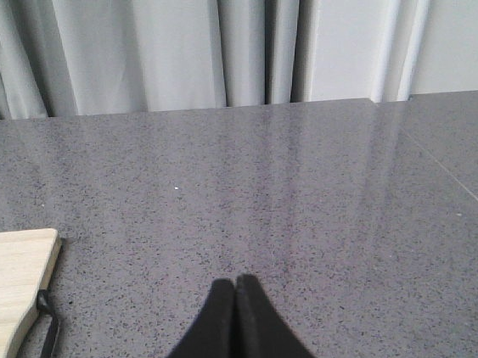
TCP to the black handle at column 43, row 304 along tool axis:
7.7in
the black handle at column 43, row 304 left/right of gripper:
left
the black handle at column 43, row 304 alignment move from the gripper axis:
6.2in left and 5.3in down
